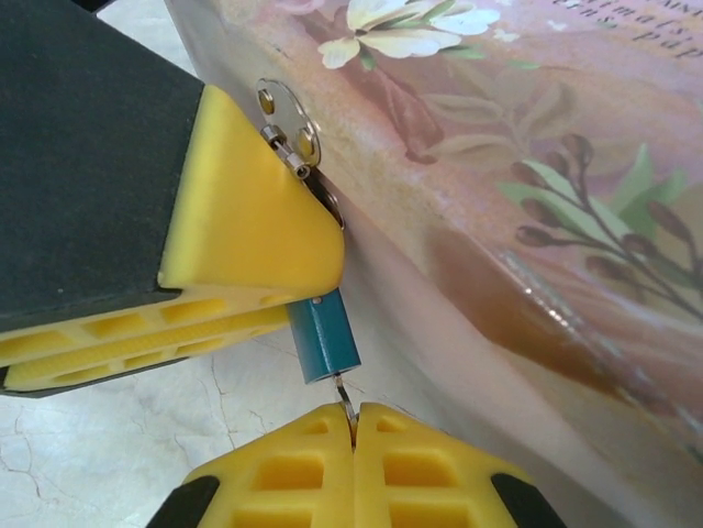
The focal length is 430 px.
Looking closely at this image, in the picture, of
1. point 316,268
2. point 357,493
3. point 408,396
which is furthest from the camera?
point 408,396

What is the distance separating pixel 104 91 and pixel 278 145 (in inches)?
1.43

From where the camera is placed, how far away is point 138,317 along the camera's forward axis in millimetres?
65

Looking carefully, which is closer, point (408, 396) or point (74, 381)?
point (74, 381)

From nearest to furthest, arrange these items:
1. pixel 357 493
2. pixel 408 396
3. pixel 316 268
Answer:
pixel 357 493 < pixel 316 268 < pixel 408 396

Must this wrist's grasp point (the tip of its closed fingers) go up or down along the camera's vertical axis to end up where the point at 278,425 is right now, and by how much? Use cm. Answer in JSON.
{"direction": "down", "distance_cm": 2.1}

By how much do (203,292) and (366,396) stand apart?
101 millimetres

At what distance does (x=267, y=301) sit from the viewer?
0.075 metres

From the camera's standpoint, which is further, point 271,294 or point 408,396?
point 408,396

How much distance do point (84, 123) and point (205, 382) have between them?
0.125 meters

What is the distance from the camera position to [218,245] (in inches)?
2.43

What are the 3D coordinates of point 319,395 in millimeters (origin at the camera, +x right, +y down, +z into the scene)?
(-10, 46, 153)

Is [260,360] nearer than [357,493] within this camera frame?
No

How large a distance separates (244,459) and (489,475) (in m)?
0.038

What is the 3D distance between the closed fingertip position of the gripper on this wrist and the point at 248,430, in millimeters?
73

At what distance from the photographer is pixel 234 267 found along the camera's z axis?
63 millimetres

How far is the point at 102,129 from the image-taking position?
6.0 centimetres

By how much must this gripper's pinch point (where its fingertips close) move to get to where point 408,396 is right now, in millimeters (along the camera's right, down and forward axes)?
(19, 9, 52)

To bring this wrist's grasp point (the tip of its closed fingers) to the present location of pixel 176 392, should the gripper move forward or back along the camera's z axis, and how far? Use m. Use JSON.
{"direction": "forward", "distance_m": 0.073}

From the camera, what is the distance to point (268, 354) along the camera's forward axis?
165 millimetres

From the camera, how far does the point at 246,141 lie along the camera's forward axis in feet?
0.231

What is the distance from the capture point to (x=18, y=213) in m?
0.053

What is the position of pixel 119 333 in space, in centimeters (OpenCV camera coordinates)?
(-3.5, 1.1, 6.6)

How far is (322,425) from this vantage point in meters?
0.081

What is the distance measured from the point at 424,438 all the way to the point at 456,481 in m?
0.011

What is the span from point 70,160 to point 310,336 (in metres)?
0.051

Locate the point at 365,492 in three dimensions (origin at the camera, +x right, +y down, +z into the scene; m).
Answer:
(0.003, 0.031, 0.059)
